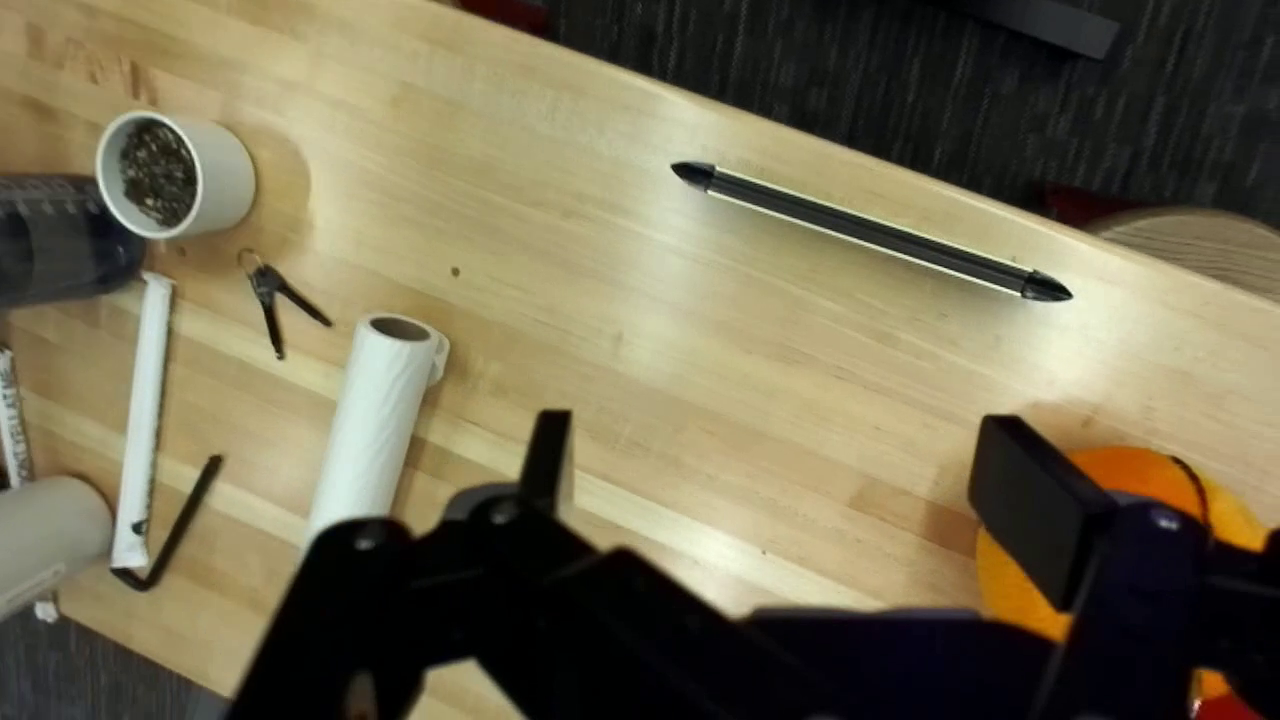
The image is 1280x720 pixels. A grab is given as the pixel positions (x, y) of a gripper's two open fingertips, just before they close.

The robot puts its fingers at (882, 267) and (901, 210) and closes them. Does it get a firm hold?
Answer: Yes

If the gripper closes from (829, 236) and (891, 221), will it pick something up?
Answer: No

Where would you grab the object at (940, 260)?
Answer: [[848, 257], [871, 199]]

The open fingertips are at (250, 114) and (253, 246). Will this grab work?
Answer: No

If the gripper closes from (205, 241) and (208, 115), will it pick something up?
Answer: Yes

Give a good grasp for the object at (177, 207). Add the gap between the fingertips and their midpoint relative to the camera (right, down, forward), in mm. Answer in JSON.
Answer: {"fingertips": [[193, 112], [205, 240]], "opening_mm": 90, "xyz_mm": [-320, -133, 533]}

